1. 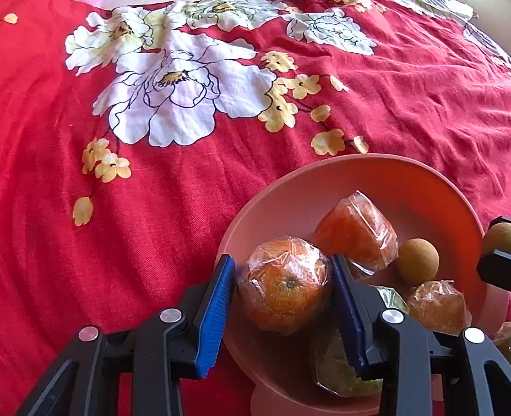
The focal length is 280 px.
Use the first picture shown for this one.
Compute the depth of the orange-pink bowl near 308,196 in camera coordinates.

146 mm.

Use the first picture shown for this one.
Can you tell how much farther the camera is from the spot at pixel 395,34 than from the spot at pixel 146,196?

136 mm.

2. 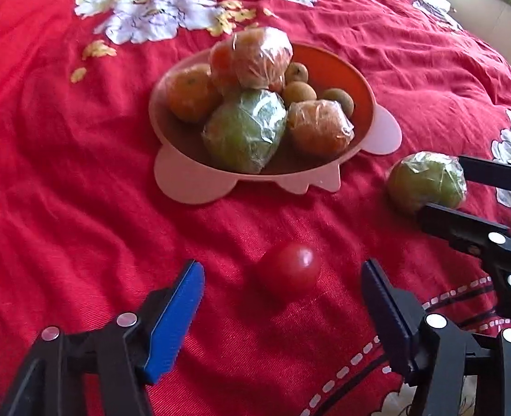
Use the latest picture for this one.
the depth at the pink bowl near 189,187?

142 mm.

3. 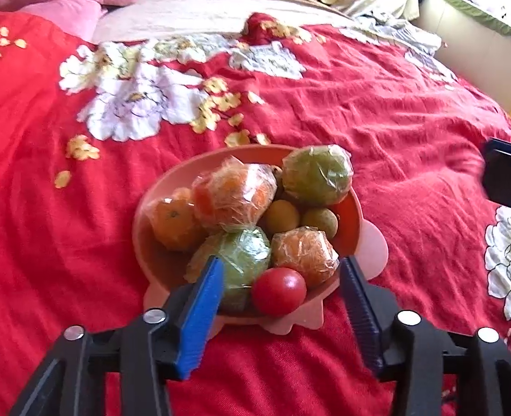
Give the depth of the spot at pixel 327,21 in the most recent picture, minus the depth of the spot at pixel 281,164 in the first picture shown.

453 mm.

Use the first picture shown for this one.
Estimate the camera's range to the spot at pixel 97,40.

253 mm.

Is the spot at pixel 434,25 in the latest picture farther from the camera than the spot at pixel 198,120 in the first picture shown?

Yes.

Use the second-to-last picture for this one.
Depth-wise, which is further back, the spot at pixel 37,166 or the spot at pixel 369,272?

The spot at pixel 37,166.

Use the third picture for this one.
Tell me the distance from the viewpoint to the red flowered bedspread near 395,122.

282 mm.

